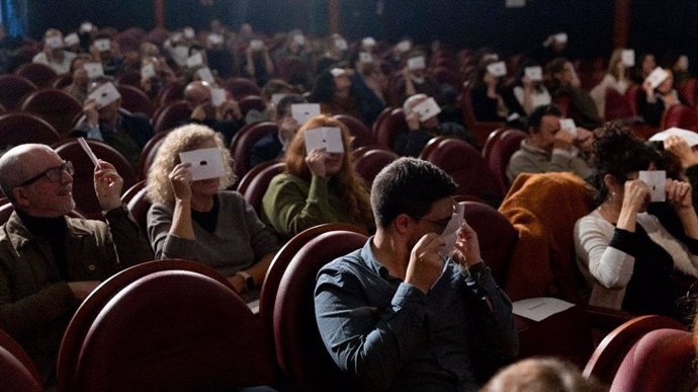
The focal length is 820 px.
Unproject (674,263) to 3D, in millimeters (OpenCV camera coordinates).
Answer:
(1115, 232, 2805)

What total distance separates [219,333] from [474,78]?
21.5 feet

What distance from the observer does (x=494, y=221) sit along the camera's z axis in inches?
105

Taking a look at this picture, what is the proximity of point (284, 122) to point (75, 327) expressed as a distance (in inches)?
110

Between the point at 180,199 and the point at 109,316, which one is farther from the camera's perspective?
the point at 180,199

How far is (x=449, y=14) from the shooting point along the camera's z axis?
14.8m

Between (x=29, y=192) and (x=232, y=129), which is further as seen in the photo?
(x=232, y=129)

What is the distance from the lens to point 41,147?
2.23 m

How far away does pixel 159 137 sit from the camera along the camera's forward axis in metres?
4.33

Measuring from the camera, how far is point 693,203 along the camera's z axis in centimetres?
303

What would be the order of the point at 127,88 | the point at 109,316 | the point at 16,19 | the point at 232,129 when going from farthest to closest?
1. the point at 16,19
2. the point at 127,88
3. the point at 232,129
4. the point at 109,316

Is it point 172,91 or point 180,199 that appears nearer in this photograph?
point 180,199

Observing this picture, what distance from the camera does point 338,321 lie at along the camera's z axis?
1.80 m

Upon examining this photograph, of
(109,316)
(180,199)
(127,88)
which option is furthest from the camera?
(127,88)

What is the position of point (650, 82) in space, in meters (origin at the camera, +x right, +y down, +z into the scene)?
(2.75, -1.03, 7.45)

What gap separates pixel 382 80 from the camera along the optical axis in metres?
9.48

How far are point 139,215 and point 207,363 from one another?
1210 millimetres

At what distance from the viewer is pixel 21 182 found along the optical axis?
2.16m

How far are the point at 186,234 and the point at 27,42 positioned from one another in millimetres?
8685

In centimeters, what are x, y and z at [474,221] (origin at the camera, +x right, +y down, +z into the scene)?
(40, 8, 262)

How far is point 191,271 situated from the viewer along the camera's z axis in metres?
1.80

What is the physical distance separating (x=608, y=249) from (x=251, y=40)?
998 cm

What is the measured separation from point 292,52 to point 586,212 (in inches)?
341
